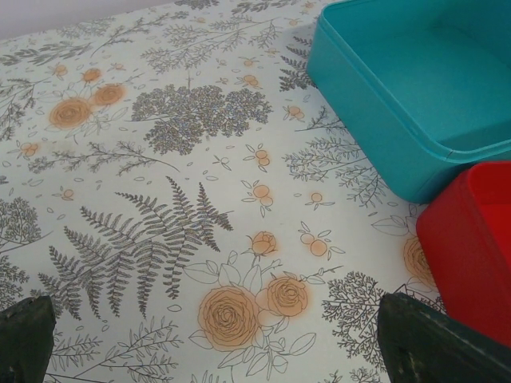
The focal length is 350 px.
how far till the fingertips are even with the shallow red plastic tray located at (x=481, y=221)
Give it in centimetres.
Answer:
9.4 centimetres
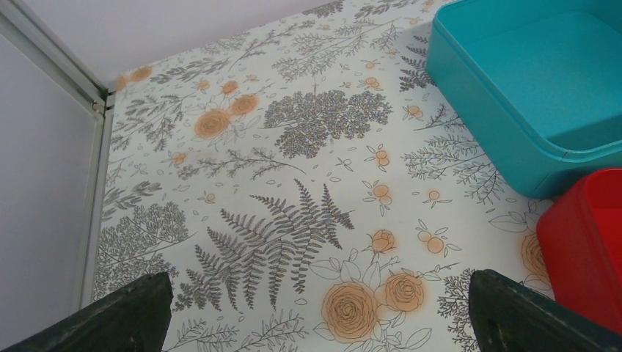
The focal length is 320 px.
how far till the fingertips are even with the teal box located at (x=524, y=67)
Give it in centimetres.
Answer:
25.5 centimetres
